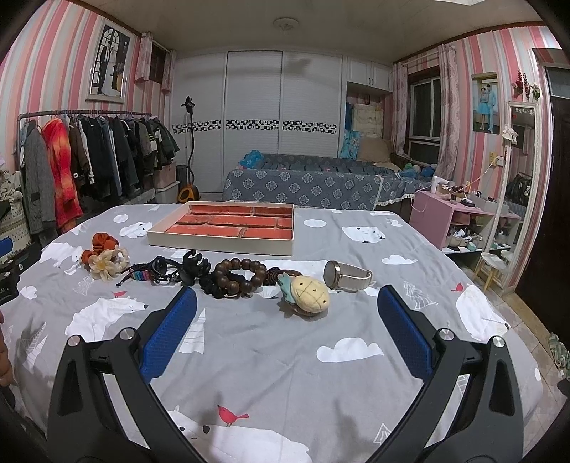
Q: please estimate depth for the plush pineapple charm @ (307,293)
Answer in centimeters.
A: Maybe 26.5 centimeters.
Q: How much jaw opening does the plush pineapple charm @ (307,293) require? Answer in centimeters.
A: About 6.0 centimeters, judging by the image.
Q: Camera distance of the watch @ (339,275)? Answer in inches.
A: About 12.8 inches from the camera.
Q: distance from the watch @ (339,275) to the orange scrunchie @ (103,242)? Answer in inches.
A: Close to 18.8 inches.
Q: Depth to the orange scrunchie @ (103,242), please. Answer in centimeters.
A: The orange scrunchie @ (103,242) sits about 35.6 centimeters away.
